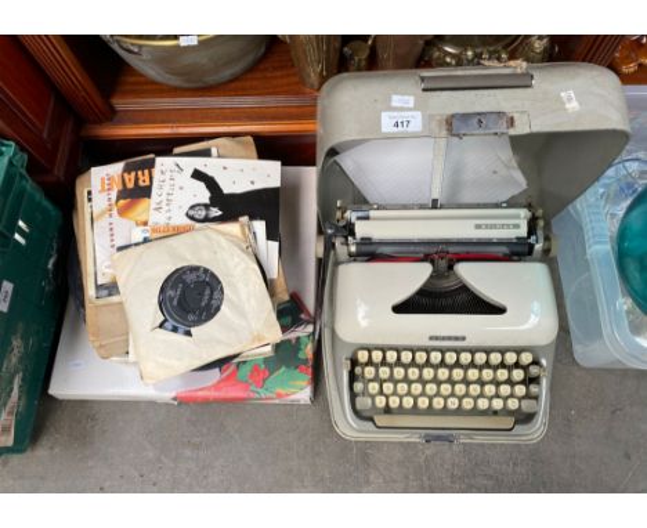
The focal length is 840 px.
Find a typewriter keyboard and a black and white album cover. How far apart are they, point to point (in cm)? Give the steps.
Typewriter keyboard: pixel (445, 387), depth ≈ 108.0 cm
Black and white album cover: pixel (220, 196), depth ≈ 113.5 cm
Gap in the image plane ≈ 38.6 cm
Depth gap = 113.5 - 108.0 = 5.5 cm
Total distance = √(gap in the image plane² + depth gap²) = √(38.6² + 5.5²) = 39.0 cm
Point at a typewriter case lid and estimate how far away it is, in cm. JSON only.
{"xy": [452, 98], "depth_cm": 92.1}
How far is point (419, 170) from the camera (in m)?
1.04
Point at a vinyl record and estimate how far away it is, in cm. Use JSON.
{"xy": [190, 299], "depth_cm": 107.8}
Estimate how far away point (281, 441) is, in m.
1.24
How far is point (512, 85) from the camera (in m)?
0.92
